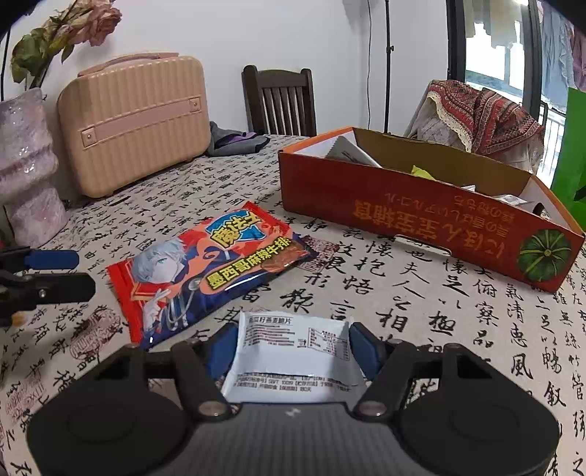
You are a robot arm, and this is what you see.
- What distance is the white snack packet from the camera at? A rough figure will do.
- Roughly 12 cm
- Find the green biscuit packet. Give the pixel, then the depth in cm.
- The camera can't see the green biscuit packet from here.
- Point to a dark chair.
- (278,101)
